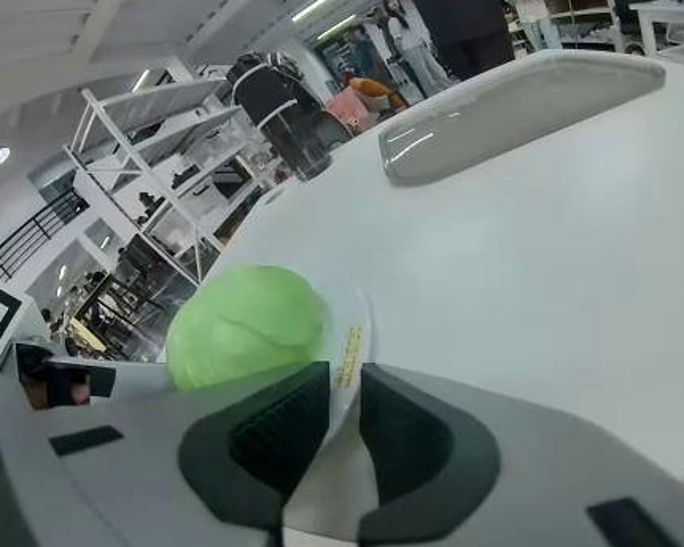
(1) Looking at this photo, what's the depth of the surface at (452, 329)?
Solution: 0.110 metres
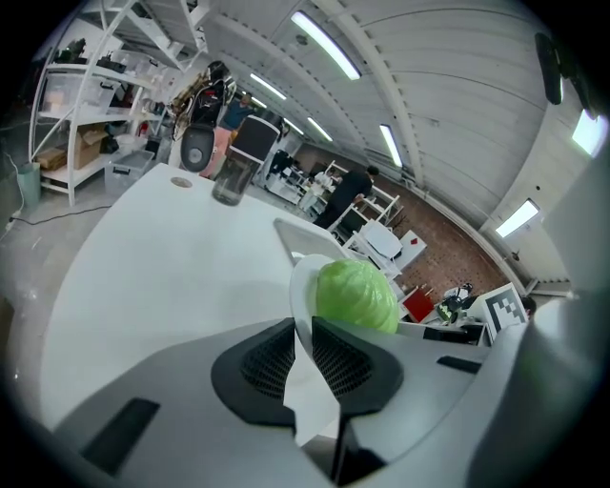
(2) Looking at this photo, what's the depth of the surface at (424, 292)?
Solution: 2.754 metres
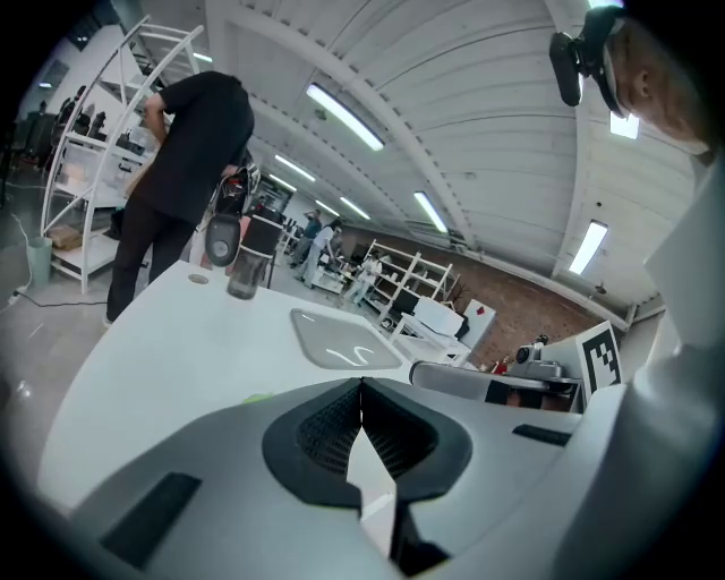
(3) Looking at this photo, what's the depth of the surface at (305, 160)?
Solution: 3.914 metres
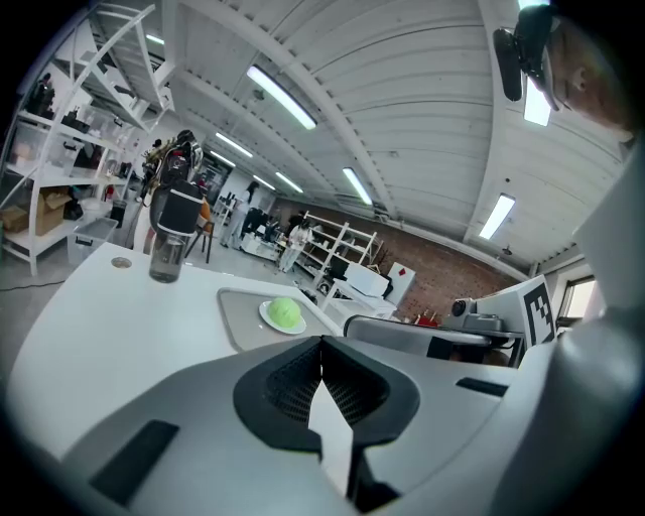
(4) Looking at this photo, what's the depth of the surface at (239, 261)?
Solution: 2.794 metres
